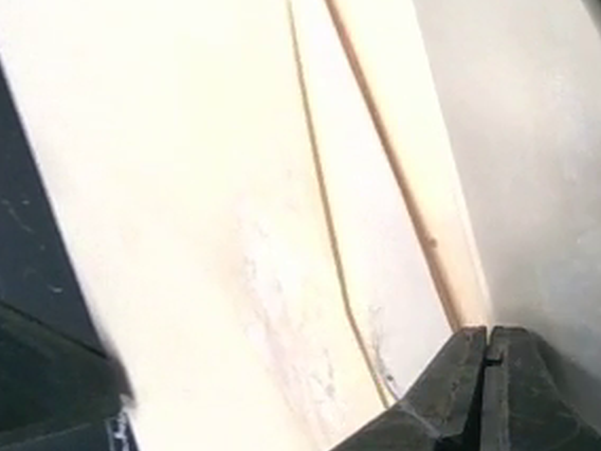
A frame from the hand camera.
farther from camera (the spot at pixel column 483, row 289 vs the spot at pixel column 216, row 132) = the spot at pixel column 216, row 132
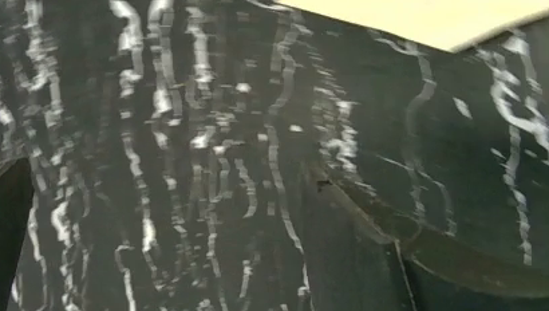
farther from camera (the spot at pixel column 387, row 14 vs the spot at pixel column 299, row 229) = the spot at pixel column 299, row 229
